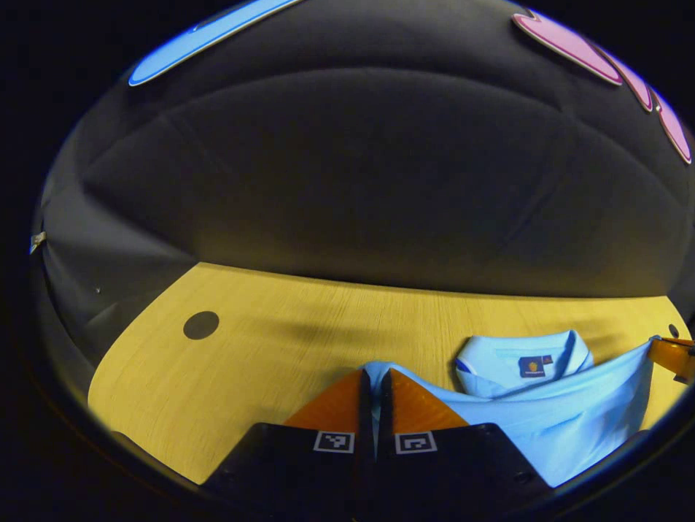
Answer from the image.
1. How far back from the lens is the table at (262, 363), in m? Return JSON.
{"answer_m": 0.201}
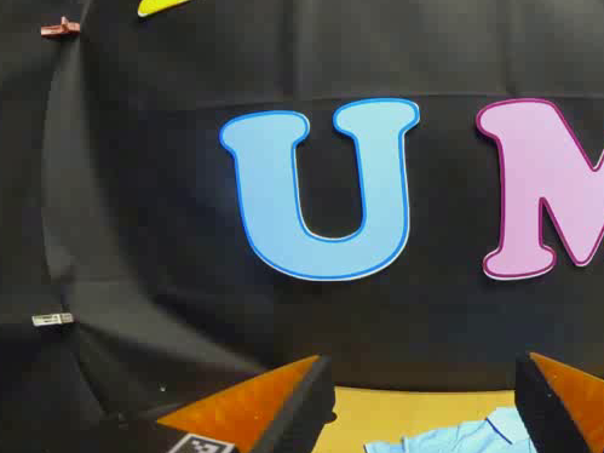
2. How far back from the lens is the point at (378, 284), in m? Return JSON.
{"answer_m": 0.643}
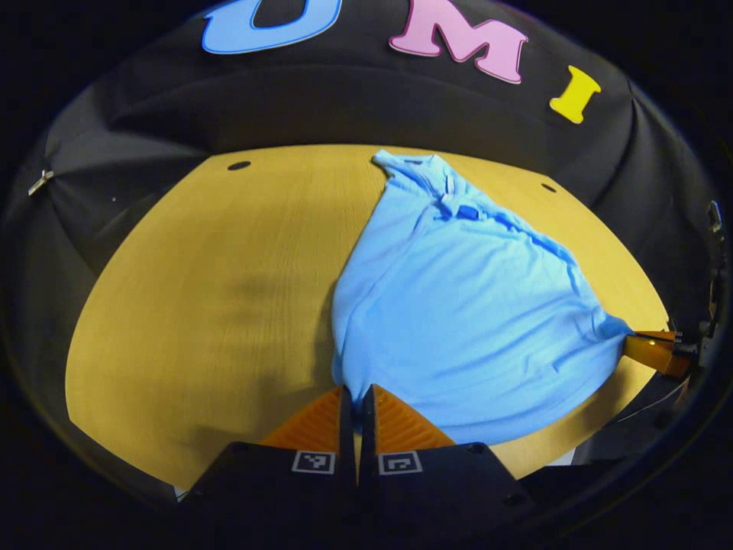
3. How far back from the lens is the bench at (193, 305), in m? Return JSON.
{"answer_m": 0.201}
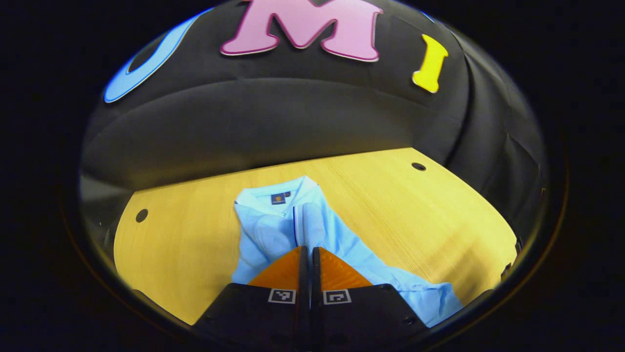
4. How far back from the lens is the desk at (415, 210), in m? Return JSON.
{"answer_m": 0.274}
